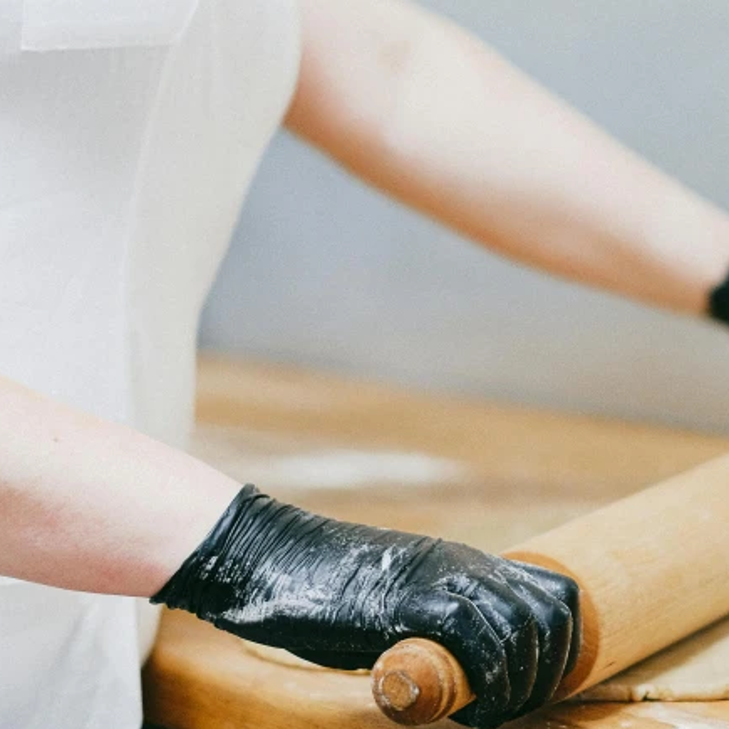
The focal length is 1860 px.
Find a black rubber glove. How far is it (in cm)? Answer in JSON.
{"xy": [381, 600], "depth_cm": 76.0}
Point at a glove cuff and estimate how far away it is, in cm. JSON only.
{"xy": [211, 557], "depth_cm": 77.0}
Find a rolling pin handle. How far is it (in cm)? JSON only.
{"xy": [419, 682], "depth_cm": 73.3}
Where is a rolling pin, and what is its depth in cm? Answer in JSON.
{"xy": [709, 540], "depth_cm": 89.1}
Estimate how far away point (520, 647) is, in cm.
75.1
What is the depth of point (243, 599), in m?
0.776
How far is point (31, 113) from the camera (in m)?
0.835
